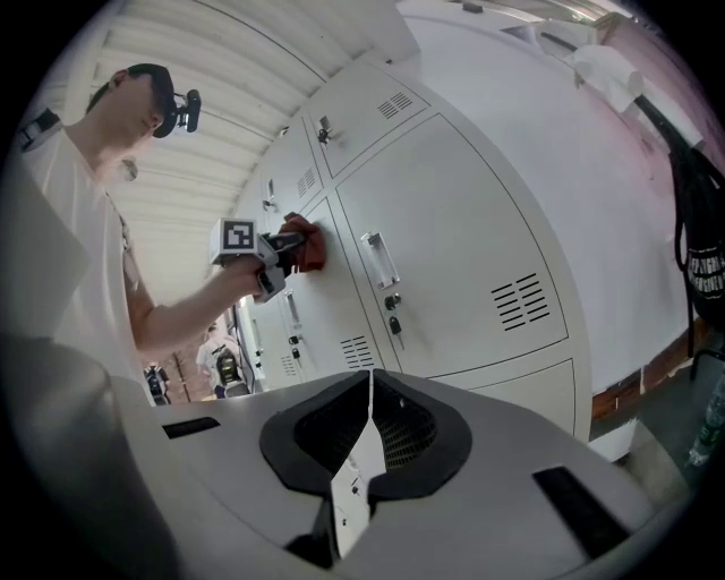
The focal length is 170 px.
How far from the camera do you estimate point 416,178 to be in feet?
0.81

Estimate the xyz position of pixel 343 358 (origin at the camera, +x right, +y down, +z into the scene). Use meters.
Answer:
(-0.044, 0.143, 0.334)

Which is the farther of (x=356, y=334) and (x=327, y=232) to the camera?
(x=327, y=232)

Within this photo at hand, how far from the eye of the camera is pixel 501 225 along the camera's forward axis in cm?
18.4

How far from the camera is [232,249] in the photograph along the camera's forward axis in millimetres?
232

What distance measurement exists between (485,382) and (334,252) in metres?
0.35

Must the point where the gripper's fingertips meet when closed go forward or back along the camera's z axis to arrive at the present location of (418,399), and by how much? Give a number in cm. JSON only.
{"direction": "back", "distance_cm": 3.7}

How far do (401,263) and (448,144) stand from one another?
0.21 metres

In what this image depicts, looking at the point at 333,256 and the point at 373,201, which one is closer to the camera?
the point at 373,201

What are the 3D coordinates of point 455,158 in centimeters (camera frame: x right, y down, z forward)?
(14.0, -20.3, 20.9)

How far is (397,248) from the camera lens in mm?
270

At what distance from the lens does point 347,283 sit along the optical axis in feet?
1.07

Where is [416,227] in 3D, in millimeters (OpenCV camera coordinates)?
(79, -96, 251)

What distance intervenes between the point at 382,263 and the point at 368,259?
0.03 m

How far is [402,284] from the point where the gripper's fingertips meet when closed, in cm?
18.2

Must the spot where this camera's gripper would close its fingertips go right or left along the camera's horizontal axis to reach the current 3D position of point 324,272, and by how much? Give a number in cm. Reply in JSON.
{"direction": "left", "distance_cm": 8.1}

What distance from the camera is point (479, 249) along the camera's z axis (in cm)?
20.2

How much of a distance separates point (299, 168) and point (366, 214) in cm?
32.1

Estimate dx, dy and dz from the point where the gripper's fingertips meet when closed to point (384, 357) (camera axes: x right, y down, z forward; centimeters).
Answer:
(4.0, 6.6, 17.7)

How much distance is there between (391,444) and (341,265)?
29.7 cm

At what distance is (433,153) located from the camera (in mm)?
227

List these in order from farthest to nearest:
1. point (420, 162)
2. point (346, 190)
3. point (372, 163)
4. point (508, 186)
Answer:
point (346, 190), point (372, 163), point (420, 162), point (508, 186)

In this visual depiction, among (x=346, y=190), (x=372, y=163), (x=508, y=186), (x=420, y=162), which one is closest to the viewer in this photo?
(x=508, y=186)

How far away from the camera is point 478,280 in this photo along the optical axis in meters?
0.20

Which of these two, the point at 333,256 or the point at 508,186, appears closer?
the point at 508,186

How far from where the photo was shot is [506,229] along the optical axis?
0.18 metres

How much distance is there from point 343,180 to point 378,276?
22.8cm
